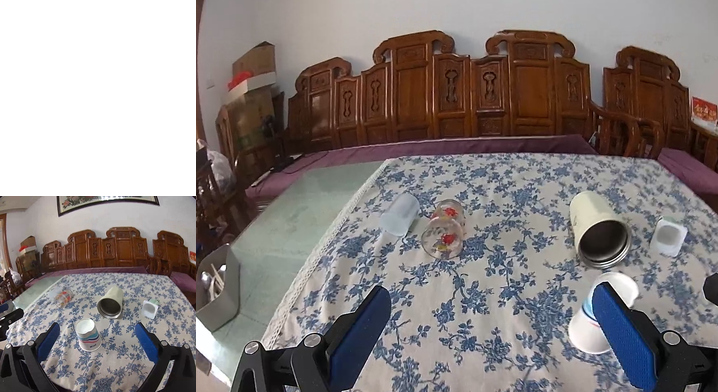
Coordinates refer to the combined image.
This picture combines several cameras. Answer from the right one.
width of the frosted cup @ (400, 214) in scene: 5.6cm.
